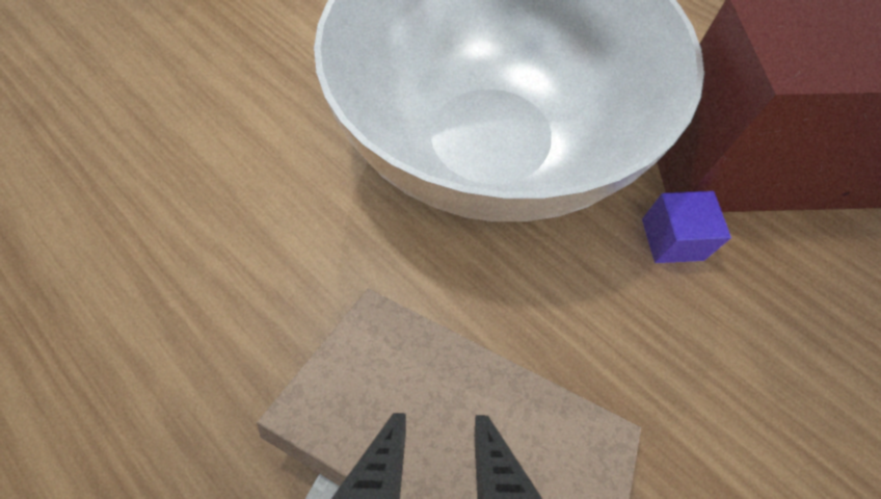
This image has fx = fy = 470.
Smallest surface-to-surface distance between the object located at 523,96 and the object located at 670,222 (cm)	2
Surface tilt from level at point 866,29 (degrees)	0
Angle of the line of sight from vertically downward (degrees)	27
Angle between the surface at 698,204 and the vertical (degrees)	90
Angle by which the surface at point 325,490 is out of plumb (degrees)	90
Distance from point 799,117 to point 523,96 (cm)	15
